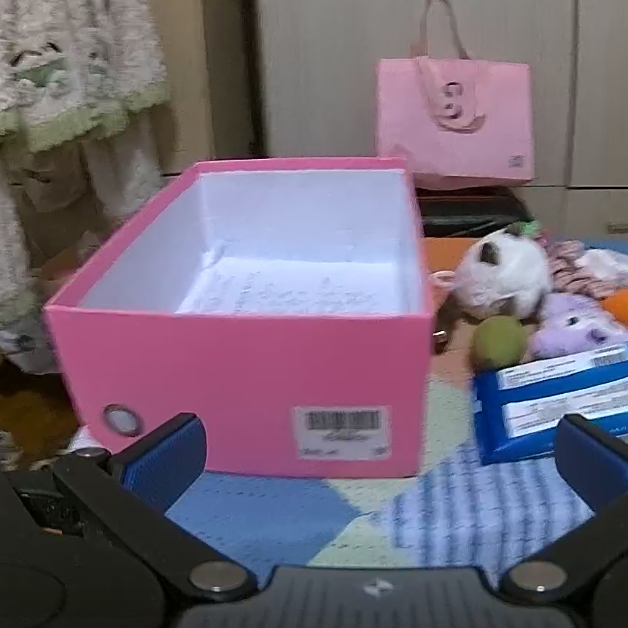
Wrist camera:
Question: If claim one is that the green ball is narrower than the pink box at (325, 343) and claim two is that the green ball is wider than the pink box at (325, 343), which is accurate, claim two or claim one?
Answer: claim one

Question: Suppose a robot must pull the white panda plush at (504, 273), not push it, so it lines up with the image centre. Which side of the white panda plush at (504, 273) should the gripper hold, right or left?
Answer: left

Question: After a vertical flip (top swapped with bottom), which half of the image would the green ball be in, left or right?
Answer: right

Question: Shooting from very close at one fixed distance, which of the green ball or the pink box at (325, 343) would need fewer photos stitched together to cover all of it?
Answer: the green ball

